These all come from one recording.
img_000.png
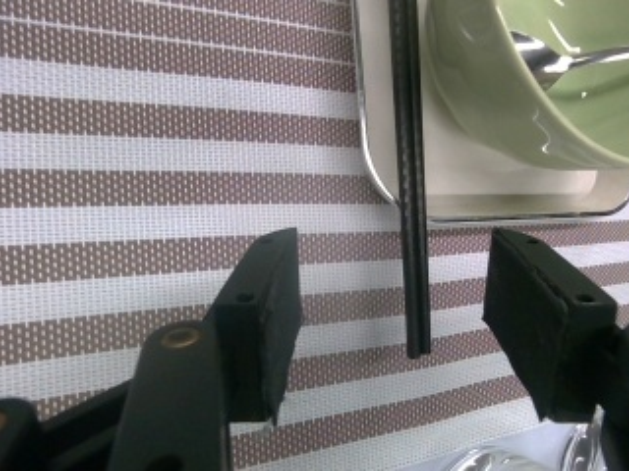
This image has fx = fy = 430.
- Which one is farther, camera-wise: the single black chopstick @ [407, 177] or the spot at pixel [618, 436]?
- the single black chopstick @ [407, 177]
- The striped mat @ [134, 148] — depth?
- 14.3cm
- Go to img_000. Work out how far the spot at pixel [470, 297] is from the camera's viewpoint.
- 18.2cm
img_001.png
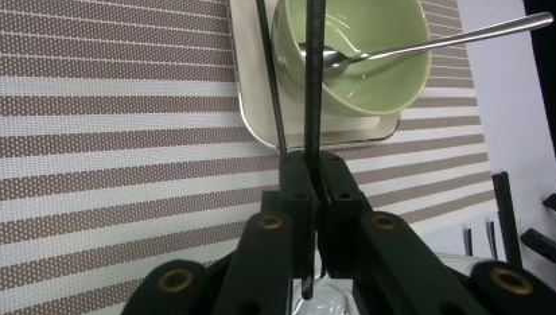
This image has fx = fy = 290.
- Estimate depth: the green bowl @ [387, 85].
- 23.0cm
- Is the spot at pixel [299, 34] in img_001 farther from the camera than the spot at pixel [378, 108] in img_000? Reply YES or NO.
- YES
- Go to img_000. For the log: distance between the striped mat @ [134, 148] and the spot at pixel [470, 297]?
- 14.4cm
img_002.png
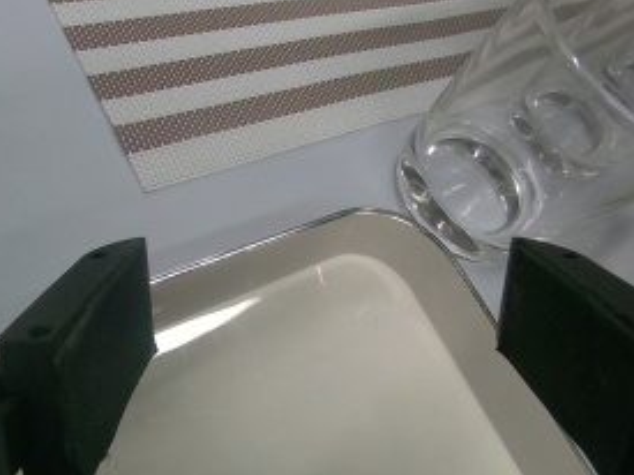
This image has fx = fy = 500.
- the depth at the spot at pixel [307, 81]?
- 20.5cm
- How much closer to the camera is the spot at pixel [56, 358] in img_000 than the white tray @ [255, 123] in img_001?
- 8.3cm
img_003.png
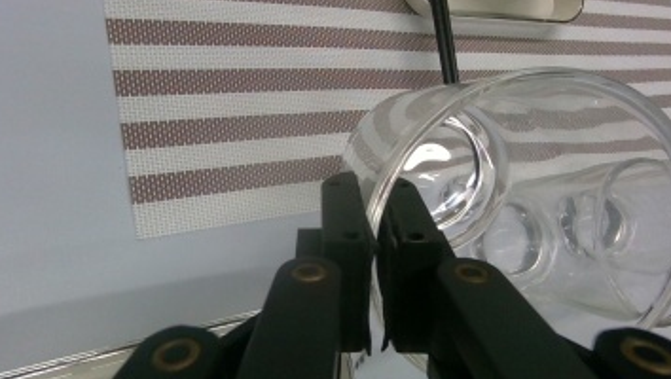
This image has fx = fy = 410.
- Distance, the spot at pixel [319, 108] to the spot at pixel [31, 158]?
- 12.3cm
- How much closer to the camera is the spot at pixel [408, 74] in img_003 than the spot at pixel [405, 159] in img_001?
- 5.4cm
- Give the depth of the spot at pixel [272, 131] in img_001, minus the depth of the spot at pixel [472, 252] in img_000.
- 3.8cm
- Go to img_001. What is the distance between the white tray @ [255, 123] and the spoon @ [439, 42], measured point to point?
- 14.9cm
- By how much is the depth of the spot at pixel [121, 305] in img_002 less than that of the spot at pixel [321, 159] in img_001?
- 3.0cm
